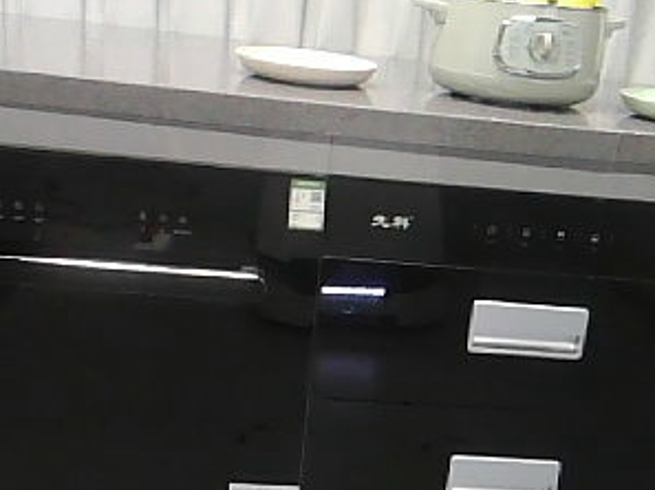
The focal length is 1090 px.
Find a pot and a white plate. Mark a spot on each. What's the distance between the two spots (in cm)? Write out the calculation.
Pot: pixel (497, 51), depth ≈ 145.1 cm
White plate: pixel (276, 62), depth ≈ 144.1 cm
Gap across the image ≈ 29.1 cm
Depth gap = 145.1 - 144.1 = 1.0 cm
Total distance = √(gap across the image² + depth gap²) = √(29.1² + 1.0²) = 29.1 cm
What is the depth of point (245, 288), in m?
1.427
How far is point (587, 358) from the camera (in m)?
1.541
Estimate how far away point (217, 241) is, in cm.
141.2
